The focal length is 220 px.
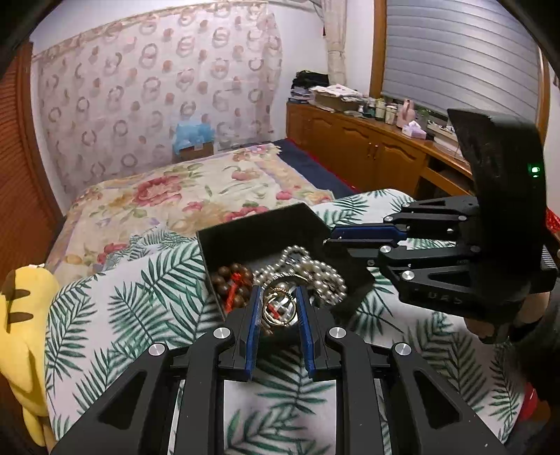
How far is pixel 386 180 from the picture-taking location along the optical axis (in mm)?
1288

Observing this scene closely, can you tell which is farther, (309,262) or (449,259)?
(309,262)

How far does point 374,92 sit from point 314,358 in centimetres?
208.5

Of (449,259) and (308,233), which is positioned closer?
(449,259)

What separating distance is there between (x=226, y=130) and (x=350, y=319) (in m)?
2.036

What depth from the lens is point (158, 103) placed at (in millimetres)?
1346

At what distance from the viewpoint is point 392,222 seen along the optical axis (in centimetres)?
15.2

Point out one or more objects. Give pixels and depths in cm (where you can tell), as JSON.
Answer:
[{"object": "gold pearl ring", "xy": [278, 310]}, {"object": "black open box", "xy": [277, 229], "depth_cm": 24.7}, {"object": "yellow plush", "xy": [21, 315]}, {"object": "pearl necklace", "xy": [315, 271]}, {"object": "palm-leaf cloth", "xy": [140, 298], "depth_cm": 20.4}]

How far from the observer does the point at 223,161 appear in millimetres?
1165

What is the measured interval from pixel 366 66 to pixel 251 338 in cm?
219.6

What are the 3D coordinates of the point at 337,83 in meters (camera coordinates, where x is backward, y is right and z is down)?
(-1.611, 0.546, -1.468)

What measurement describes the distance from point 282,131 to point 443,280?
7.669 feet

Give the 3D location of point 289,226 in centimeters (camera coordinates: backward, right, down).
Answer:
(-25.3, 1.2, -1.4)

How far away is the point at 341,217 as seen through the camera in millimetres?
321

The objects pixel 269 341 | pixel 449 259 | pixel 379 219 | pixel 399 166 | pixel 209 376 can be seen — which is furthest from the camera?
pixel 399 166

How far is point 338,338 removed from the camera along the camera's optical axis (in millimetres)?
74

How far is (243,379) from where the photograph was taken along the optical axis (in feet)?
0.221

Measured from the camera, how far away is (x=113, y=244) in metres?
0.632
